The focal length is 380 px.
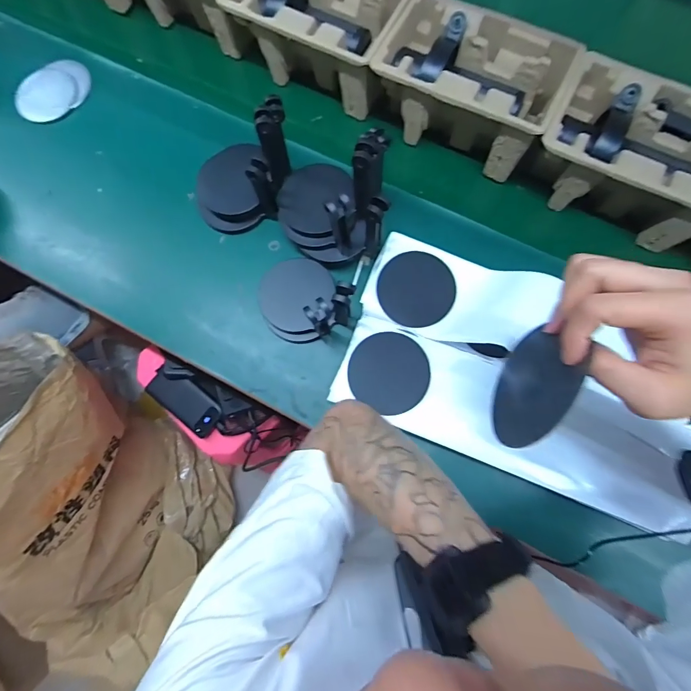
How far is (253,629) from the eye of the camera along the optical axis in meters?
0.22

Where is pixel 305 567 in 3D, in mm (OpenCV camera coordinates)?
(-26, 146, 251)

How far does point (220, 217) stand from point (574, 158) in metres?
0.45

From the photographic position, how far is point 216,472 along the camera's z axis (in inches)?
42.08

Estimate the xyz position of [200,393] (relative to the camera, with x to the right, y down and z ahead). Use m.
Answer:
(-0.279, 0.092, 0.736)

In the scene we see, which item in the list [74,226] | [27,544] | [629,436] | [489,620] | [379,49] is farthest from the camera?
[27,544]

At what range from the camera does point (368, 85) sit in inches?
19.54

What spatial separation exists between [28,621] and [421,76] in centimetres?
138.5

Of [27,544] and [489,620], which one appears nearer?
[489,620]

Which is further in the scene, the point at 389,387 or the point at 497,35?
the point at 497,35

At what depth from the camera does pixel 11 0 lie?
0.77 meters

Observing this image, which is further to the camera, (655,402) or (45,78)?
(45,78)

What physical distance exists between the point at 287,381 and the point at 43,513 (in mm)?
540

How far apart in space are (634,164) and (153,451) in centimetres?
115.7

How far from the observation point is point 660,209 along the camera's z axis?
0.46 metres

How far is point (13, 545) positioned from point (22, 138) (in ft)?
2.15

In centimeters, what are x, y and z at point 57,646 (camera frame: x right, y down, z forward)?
(-65.3, 68.1, 86.4)

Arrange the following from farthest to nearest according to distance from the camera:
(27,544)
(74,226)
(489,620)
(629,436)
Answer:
(27,544) → (74,226) → (629,436) → (489,620)

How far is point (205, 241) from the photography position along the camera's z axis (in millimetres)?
540

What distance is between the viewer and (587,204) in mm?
520

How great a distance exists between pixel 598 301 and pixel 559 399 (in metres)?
0.06

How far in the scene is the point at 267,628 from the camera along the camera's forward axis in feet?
0.72

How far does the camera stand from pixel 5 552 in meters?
0.64
